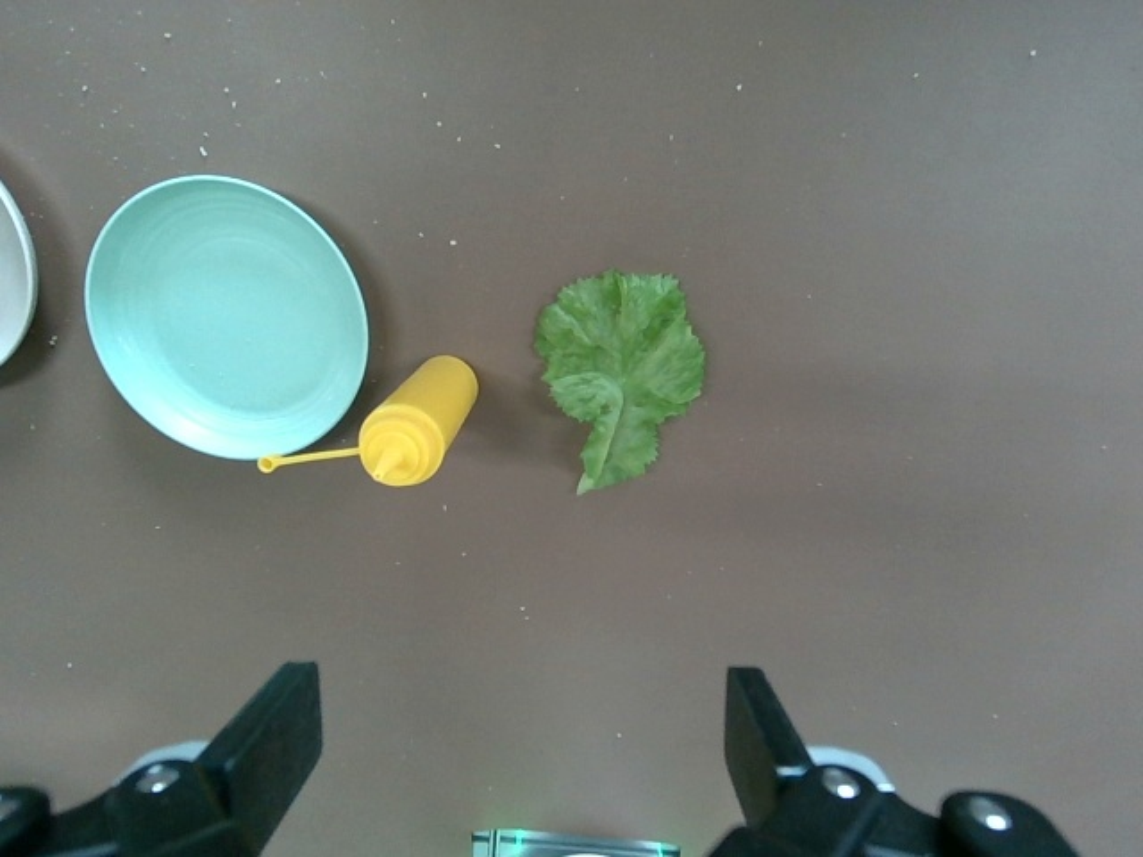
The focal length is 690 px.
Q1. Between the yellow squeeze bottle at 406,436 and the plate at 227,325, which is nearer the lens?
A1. yellow squeeze bottle

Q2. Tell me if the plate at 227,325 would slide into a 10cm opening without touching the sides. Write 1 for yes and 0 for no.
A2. 0

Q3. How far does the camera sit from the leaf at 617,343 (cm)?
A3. 49.0

